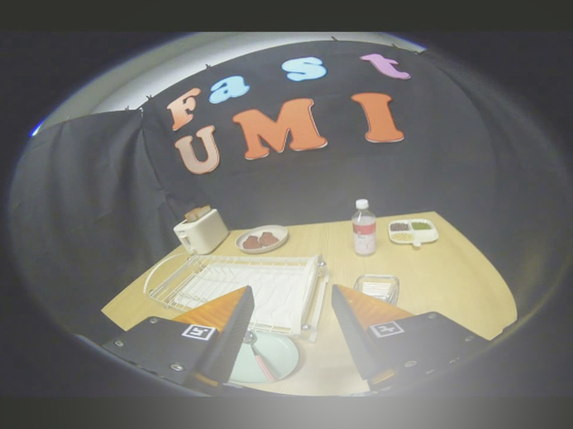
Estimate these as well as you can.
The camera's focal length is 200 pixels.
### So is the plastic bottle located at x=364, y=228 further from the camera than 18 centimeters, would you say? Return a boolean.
true

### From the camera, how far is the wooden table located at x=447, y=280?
29.4 centimeters

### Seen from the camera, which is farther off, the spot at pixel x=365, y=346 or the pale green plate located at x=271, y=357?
the pale green plate located at x=271, y=357

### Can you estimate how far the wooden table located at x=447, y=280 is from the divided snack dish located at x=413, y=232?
21.7 centimeters

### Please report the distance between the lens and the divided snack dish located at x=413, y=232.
48.4 centimeters

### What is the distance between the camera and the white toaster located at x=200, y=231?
67.0 centimeters

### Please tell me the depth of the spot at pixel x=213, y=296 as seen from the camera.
44.1 centimeters

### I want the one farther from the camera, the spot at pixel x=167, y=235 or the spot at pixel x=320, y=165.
the spot at pixel x=167, y=235

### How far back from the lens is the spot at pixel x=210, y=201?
89.7 centimeters

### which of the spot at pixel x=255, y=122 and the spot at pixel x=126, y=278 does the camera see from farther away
the spot at pixel x=126, y=278

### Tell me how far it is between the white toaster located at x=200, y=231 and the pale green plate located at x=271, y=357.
55.4 centimeters

